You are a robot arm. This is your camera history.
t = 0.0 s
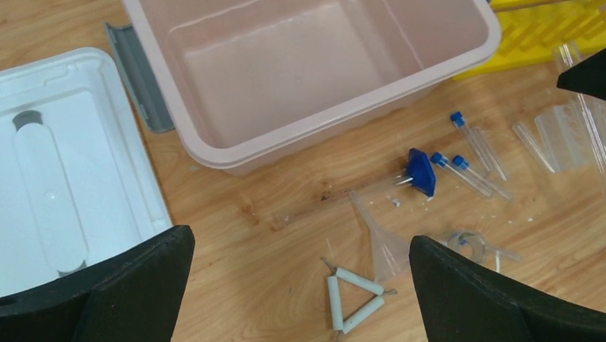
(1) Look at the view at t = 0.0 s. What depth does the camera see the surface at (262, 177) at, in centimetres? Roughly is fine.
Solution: 43
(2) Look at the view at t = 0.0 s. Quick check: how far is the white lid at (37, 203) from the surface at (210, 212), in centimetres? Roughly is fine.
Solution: 18
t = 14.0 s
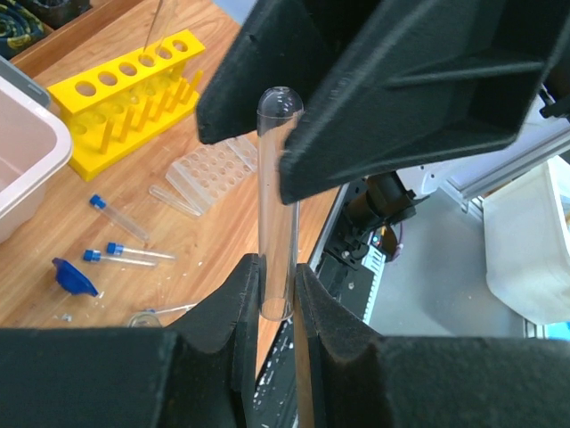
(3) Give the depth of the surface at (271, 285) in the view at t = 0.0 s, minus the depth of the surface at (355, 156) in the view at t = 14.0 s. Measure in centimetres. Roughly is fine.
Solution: 30
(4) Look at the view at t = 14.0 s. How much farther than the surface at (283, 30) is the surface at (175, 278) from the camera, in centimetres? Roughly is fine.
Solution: 37
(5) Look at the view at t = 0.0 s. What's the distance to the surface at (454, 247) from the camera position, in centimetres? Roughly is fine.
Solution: 35
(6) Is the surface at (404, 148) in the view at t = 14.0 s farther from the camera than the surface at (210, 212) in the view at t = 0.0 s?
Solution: no
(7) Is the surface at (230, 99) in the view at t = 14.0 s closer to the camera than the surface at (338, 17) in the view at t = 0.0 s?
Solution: yes
